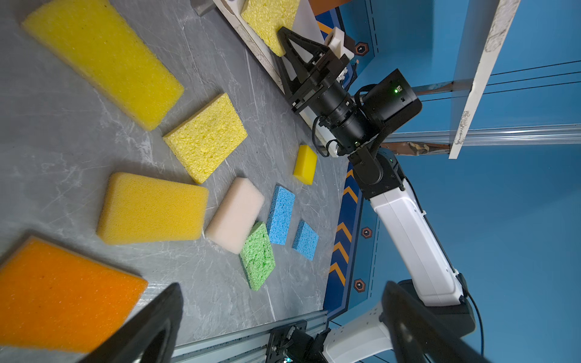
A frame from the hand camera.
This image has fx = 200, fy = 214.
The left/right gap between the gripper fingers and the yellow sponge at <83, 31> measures 17.9 cm left.
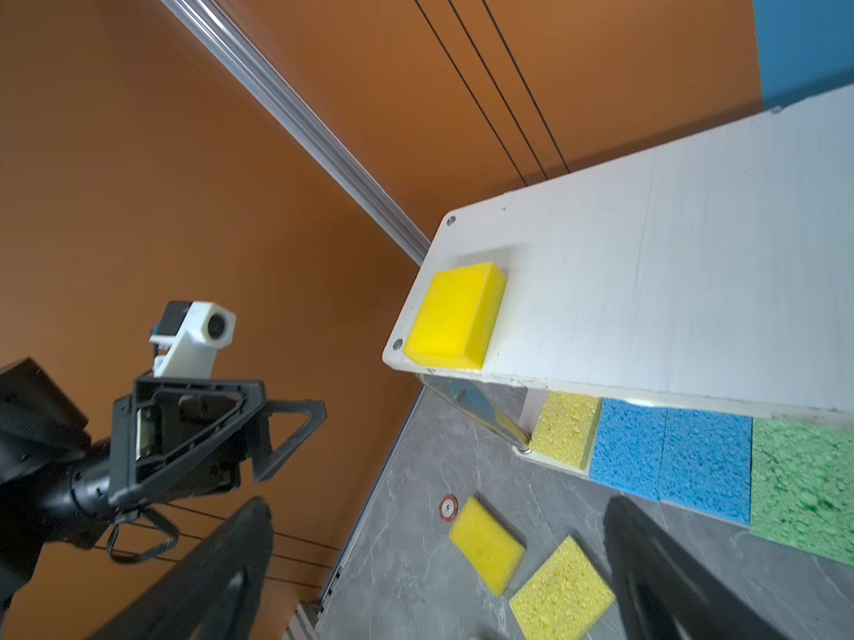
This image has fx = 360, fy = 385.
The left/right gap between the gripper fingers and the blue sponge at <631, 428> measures 24.6 cm right.
